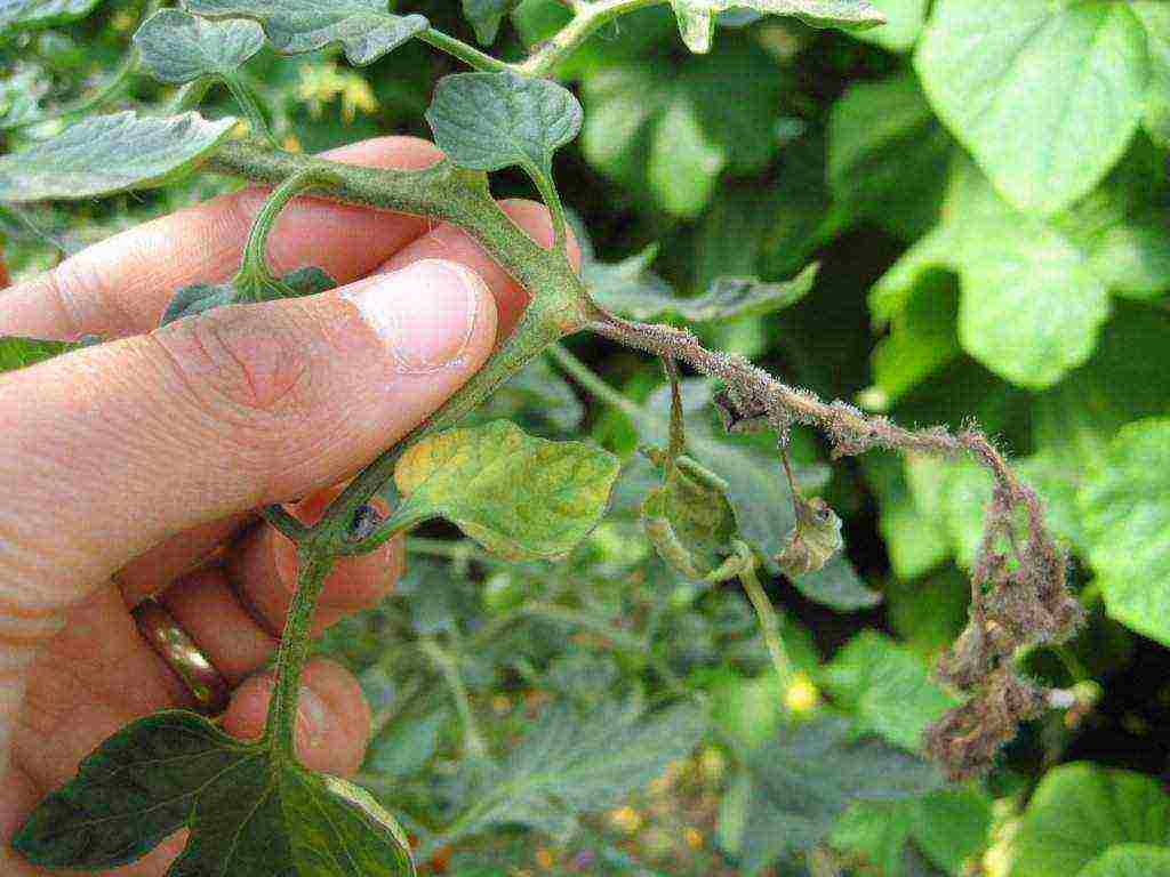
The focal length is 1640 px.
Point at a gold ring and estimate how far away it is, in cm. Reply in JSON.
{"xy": [183, 658], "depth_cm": 22.8}
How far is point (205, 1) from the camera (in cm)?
15.3
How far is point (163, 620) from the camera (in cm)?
23.0
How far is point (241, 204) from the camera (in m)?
0.207
